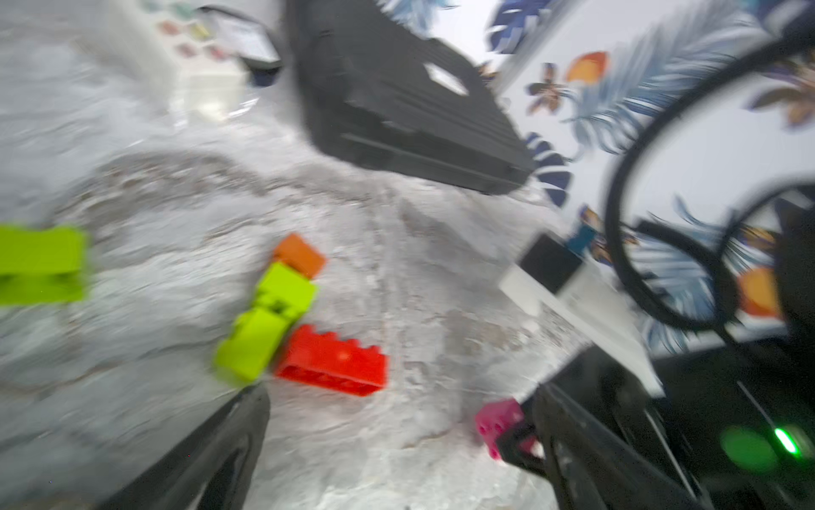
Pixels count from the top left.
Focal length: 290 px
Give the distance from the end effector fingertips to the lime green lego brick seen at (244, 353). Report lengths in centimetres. 9.3cm
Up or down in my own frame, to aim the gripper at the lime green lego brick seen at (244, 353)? down
